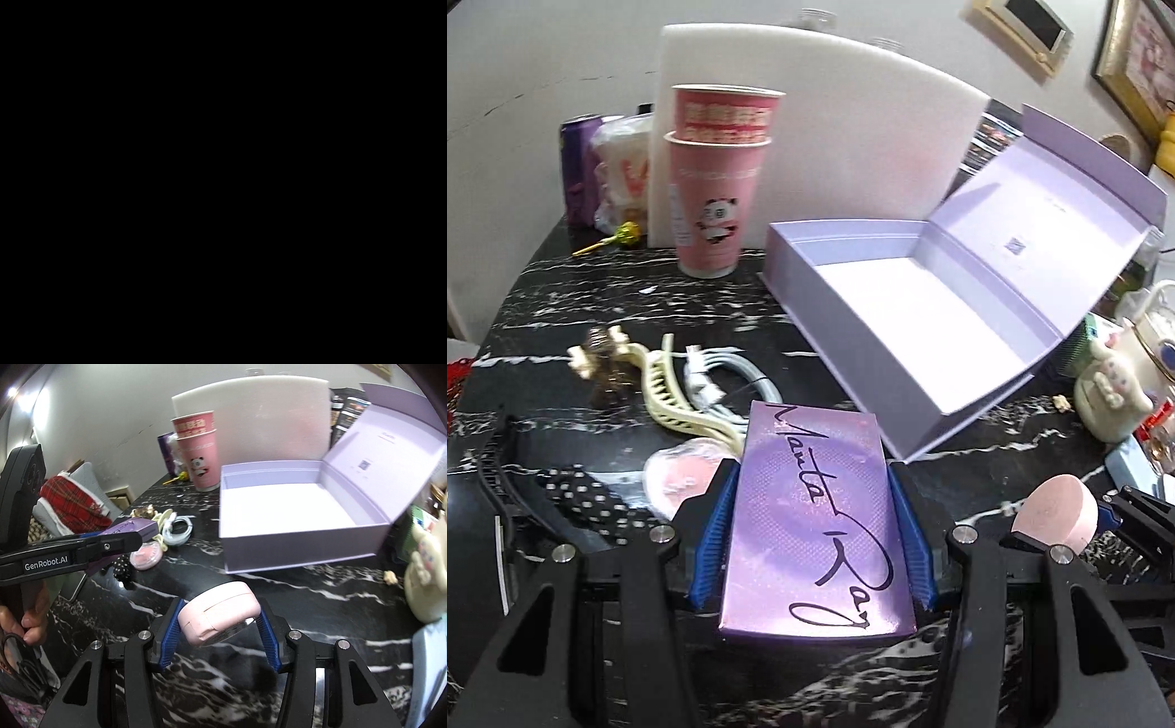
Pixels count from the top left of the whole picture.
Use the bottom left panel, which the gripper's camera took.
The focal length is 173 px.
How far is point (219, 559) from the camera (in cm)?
22.8
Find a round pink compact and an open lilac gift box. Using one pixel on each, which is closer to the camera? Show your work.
Round pink compact: pixel (219, 613), depth ~ 7.8 cm
Open lilac gift box: pixel (282, 509), depth ~ 27.2 cm
Depths: 7.8 < 27.2
Closer to the camera: round pink compact
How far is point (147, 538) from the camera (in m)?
0.163
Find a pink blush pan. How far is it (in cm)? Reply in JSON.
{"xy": [147, 554], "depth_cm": 24.6}
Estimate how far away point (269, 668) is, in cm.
12.8
